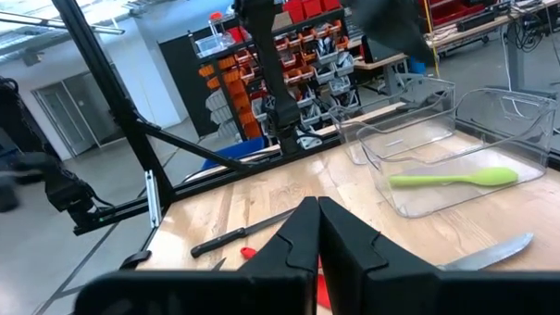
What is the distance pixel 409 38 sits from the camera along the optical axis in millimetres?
360

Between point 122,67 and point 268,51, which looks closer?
point 268,51

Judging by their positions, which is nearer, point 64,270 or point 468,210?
point 468,210

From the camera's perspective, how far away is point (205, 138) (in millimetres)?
4867

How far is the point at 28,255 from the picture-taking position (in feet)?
10.13

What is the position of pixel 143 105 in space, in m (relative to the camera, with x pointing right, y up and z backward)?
(-2.387, 0.912, -5.245)

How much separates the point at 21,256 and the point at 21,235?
78.5cm

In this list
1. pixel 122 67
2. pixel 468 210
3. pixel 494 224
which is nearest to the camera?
pixel 494 224

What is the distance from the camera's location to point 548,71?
2.96 m

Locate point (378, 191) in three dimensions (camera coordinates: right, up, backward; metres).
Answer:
(0.178, -0.061, -0.538)

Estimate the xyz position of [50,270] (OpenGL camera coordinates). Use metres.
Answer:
(-1.991, -0.983, -2.610)

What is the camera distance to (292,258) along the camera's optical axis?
6.2cm

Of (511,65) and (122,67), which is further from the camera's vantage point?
(122,67)

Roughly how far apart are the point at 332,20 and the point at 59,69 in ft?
15.36

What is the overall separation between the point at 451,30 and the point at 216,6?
3.85 meters

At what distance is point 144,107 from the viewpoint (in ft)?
17.25

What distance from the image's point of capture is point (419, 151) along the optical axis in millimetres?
620

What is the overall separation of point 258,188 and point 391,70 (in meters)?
2.29

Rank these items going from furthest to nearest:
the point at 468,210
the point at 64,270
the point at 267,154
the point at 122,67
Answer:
the point at 122,67
the point at 64,270
the point at 267,154
the point at 468,210

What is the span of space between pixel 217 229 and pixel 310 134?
379 millimetres

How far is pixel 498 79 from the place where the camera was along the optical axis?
3.10m

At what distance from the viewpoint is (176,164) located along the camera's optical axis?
164.12 inches

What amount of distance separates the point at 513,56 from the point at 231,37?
252.5 centimetres
